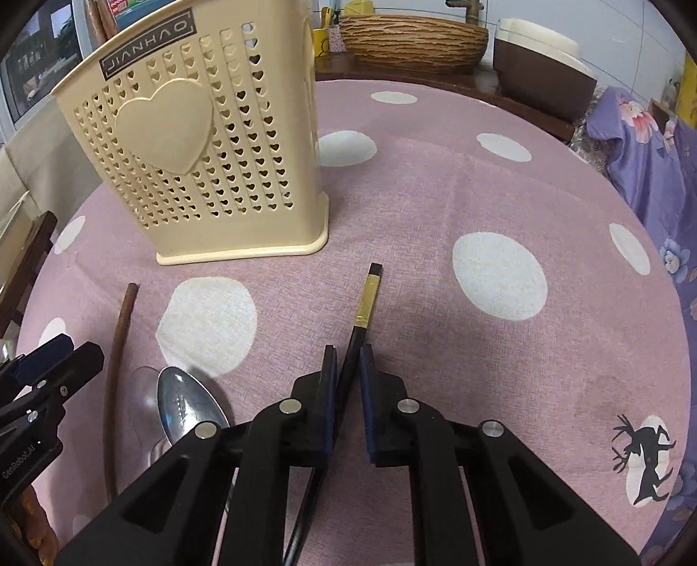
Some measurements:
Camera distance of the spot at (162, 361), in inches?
5.1 in
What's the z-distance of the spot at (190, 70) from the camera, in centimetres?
7.0 cm
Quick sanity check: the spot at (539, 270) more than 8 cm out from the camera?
Yep
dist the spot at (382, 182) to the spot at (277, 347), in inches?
5.8 in
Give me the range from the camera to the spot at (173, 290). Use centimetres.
15.7 cm
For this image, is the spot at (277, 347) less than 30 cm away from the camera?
Yep
